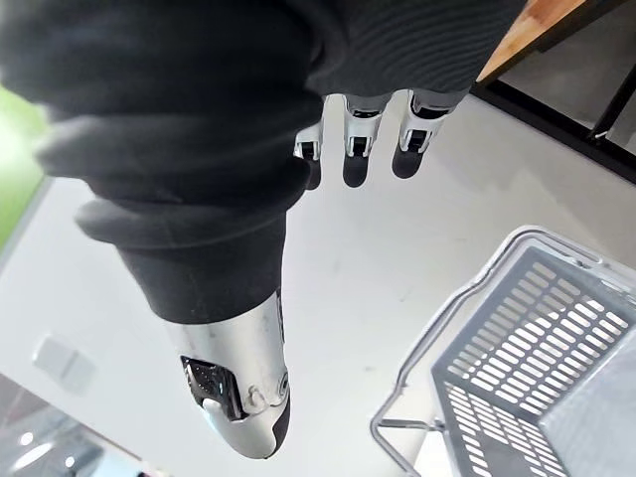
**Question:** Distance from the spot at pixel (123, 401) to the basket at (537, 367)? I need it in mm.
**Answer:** around 872 millimeters

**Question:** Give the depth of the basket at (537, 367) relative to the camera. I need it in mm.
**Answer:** around 447 millimeters

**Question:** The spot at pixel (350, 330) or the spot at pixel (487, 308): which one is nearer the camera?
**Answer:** the spot at pixel (487, 308)

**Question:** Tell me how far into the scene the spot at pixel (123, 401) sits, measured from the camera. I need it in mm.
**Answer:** around 735 millimeters

